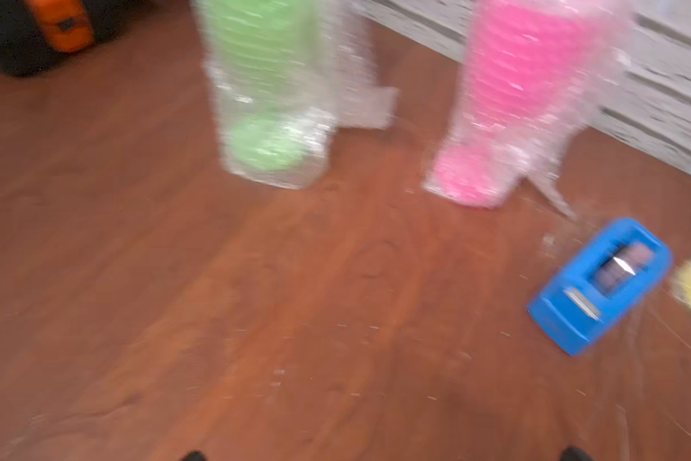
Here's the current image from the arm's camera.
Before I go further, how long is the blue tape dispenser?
0.123 m
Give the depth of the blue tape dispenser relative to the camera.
0.292 m
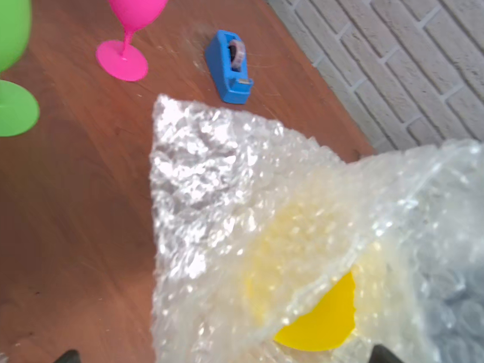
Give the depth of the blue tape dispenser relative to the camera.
0.494 m
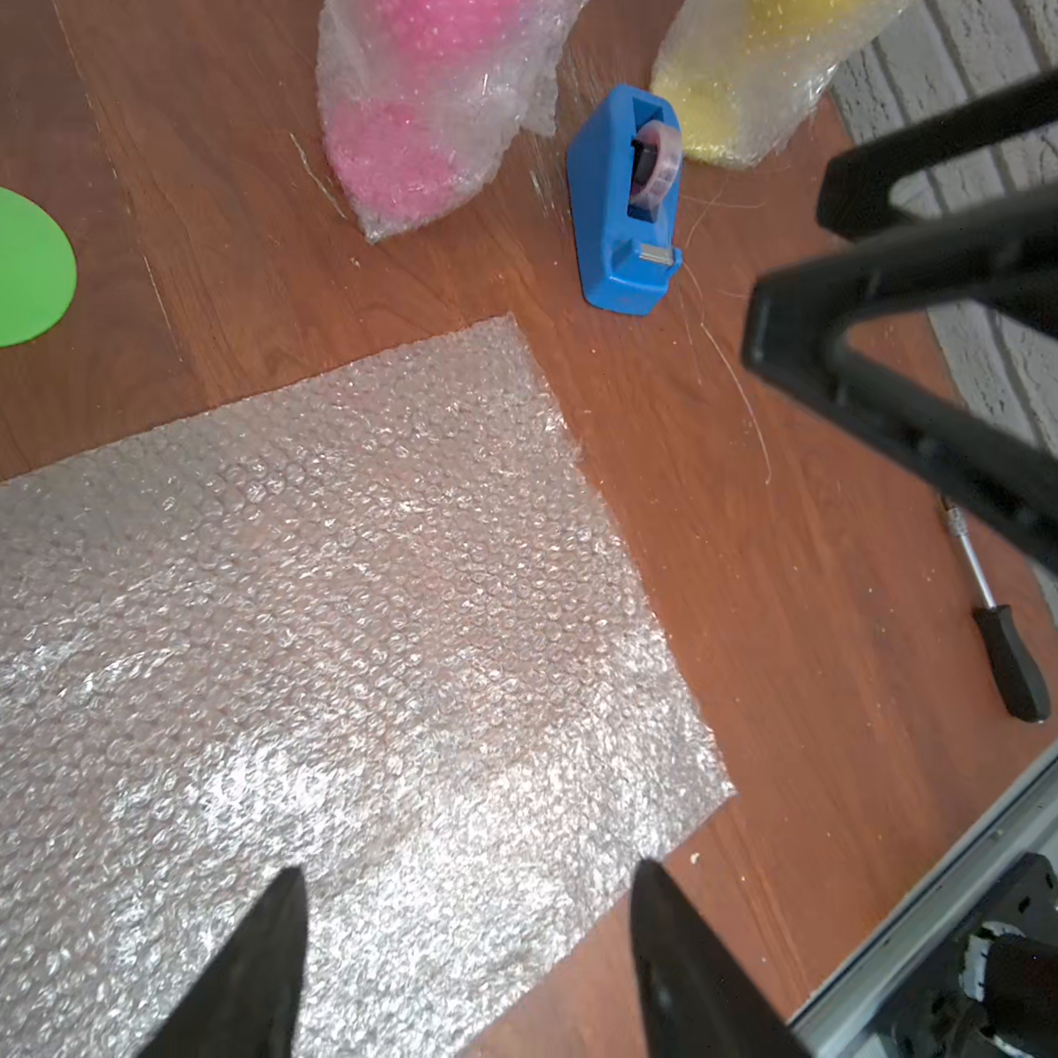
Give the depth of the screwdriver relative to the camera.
0.439 m
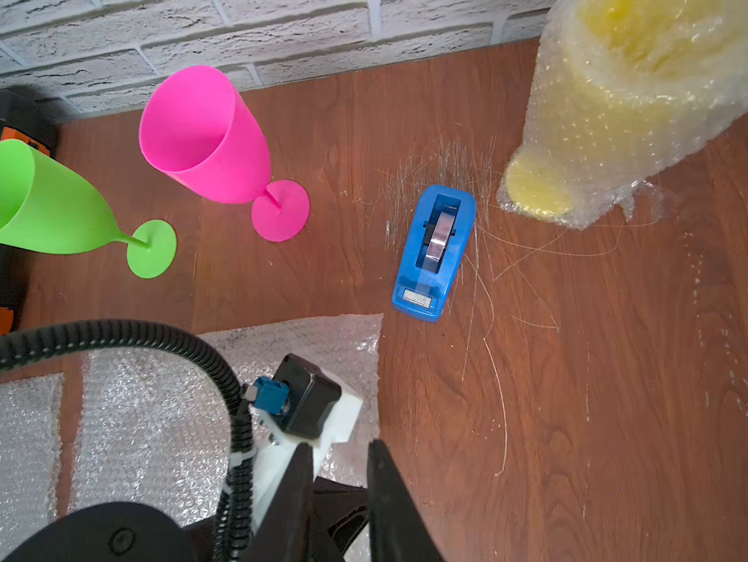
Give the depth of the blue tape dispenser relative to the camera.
0.305 m
